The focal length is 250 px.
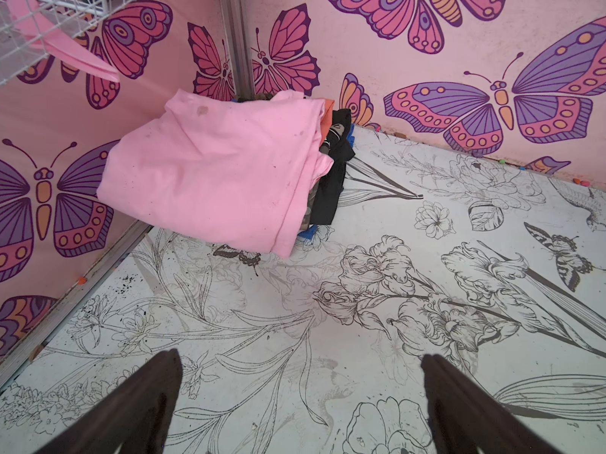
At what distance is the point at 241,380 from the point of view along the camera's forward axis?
0.25 metres

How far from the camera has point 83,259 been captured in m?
0.34

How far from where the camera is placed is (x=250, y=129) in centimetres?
32.4

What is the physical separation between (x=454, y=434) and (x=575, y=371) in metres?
0.29

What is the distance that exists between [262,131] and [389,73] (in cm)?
27.0

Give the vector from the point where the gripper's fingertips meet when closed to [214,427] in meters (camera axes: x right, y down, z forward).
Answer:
(-0.077, 0.117, 0.130)

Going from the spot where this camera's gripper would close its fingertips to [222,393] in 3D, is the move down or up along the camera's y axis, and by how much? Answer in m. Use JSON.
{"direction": "down", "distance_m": 0.098}

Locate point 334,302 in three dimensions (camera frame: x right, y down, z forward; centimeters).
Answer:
(3.5, 8.1, 29.2)

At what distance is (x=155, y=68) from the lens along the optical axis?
35.9 centimetres

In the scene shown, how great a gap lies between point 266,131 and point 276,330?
22.1 cm

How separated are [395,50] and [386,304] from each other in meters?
0.38

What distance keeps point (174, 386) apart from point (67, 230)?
0.33 meters

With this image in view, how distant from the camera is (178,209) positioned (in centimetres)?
27.9

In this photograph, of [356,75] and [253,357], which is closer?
[253,357]

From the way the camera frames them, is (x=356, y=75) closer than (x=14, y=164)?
No

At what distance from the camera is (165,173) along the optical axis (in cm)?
28.8

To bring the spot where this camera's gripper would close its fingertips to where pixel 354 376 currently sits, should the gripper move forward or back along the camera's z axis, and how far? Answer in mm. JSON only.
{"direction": "forward", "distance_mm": 155}

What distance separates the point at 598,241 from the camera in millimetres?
349

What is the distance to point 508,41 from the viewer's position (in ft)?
1.16

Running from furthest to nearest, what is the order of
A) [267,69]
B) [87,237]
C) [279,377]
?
1. [267,69]
2. [87,237]
3. [279,377]

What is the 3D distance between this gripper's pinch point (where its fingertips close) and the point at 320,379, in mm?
178

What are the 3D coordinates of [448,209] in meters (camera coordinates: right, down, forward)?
(0.213, -0.025, 0.375)

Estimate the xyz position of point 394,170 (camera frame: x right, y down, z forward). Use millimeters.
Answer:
(151, -87, 420)

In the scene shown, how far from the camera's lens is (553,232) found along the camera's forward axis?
0.36 meters

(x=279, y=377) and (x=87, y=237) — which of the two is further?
(x=87, y=237)

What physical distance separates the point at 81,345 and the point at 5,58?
0.814 ft

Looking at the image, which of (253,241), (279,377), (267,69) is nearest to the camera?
(279,377)
